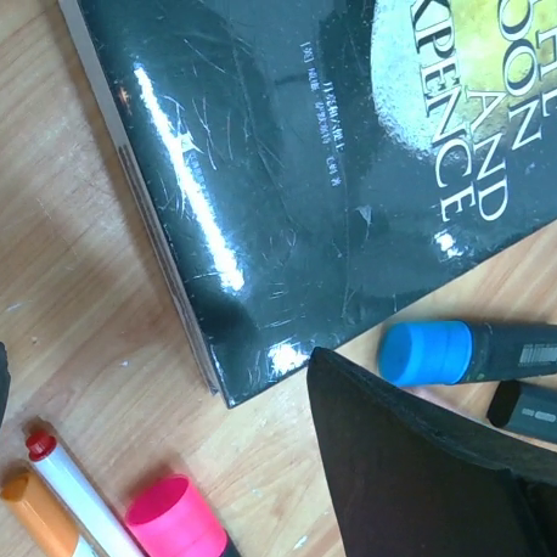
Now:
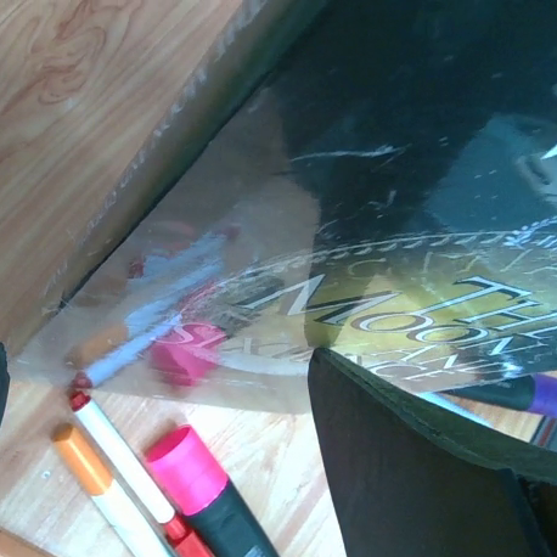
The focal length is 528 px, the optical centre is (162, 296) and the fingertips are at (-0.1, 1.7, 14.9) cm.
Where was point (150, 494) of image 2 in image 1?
[125, 554]
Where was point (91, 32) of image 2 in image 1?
out of view
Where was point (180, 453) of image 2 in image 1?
[173, 517]
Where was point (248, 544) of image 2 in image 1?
out of view
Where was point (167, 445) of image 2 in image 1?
[156, 505]
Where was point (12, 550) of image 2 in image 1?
out of view
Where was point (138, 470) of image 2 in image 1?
[113, 528]
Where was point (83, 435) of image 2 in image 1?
[44, 488]
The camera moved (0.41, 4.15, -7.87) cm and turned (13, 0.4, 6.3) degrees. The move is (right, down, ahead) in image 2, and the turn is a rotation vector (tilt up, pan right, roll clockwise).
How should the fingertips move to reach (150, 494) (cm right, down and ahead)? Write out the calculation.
Same point in image 1: (125, 554)
Lens distortion: small
Without the rotation = (125, 554) rotated by (-13, -0.4, -6.3) degrees = (156, 727)
Parallax in y = 727 − 494 = 233 px
Pixels from centre = 727 − 296 = 431 px
Depth = (focal length × move down − pixels from centre × move ahead) / parallax = (528 × 4.15 − 431 × (-7.87)) / 233 = (2191.2 − (-3391.97)) / 233 = 5583.17 / 233 = 24.0 cm
Right of the camera = (x − centre x) × depth / focal length = (150 − 162) × 24.0 / 528 = -0.5 cm
Down from the camera = (y − centre y) × depth / focal length = (494 − 296) × 24.0 / 528 = 9.0 cm
From the fingertips = (right, down, depth) − fingertips = (-0.5, 9.0, 24.0) − (-0.1, 1.7, 14.9) = (-0.4, 7.3, 9.1) cm
Is that point where the fingertips would close? no
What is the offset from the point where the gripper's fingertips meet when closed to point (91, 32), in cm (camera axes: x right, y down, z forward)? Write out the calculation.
Same point in image 1: out of view, so can't triangulate
Depth by eye ≈ 23.7 cm
Right of the camera ≈ -3.2 cm
Down from the camera ≈ -12.0 cm
From the fingertips = (right, down, depth) − fingertips = (-3.2, -12.0, 23.7) − (-0.1, 1.7, 14.9) = (-3.1, -13.7, 8.8) cm
Is that point where the fingertips would close? no
